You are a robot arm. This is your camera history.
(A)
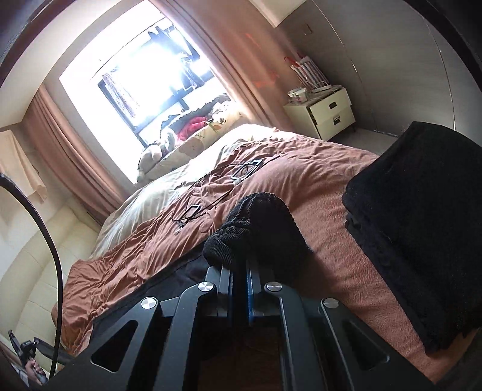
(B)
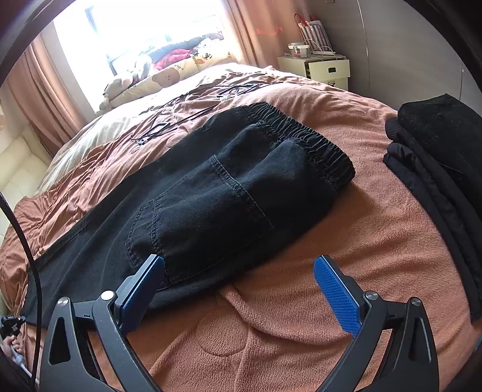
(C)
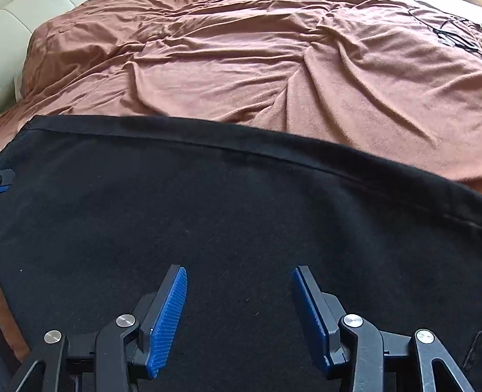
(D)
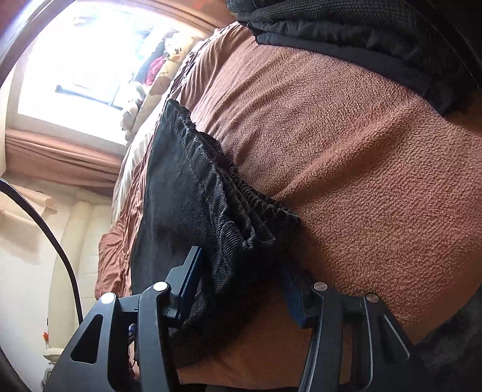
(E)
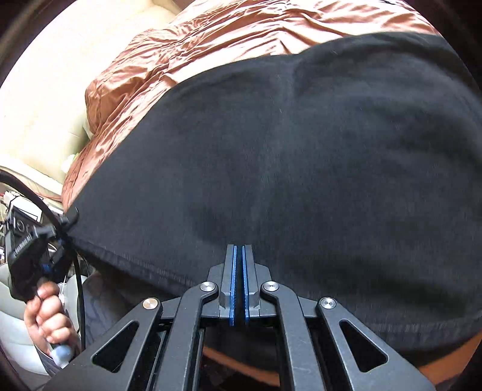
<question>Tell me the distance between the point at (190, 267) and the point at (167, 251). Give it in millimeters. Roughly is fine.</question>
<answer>It's about 24 mm.</answer>
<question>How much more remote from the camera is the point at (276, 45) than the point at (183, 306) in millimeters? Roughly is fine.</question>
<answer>I'd say 266 mm.</answer>
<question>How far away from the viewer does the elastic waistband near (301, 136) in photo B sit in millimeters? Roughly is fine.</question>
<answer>Approximately 212 mm.</answer>
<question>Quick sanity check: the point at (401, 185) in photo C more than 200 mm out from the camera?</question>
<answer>No.</answer>
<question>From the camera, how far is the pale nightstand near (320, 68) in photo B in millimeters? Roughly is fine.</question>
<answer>It's 947 mm away.</answer>
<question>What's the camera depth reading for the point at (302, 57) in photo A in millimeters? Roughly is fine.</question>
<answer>Depth: 1200 mm.</answer>
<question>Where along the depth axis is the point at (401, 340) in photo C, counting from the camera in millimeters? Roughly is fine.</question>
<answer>64 mm, roughly.</answer>
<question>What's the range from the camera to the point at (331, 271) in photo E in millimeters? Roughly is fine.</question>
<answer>About 105 mm from the camera.</answer>
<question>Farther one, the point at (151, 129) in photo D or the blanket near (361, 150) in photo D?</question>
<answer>The point at (151, 129) in photo D is the farther one.</answer>
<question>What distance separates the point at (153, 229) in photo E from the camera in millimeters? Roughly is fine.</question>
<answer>I'd say 148 mm.</answer>
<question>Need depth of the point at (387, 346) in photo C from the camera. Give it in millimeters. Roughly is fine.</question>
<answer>Maybe 62 mm.</answer>
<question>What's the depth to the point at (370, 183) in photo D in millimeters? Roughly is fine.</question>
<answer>Looks like 95 mm.</answer>
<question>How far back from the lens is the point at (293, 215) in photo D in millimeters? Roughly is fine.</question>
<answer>It's roughly 120 mm from the lens.</answer>
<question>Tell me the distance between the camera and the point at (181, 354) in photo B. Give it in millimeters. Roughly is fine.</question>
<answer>Estimated at 132 mm.</answer>
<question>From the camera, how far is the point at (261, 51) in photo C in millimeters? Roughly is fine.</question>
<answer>Somewhere near 361 mm.</answer>
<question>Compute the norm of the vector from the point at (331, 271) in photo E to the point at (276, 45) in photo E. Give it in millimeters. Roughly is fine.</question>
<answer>Somewhere around 475 mm.</answer>
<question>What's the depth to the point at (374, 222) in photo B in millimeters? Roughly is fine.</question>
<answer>The point at (374, 222) in photo B sits about 164 mm away.</answer>
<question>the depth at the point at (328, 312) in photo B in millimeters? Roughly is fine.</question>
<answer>Its depth is about 129 mm.</answer>
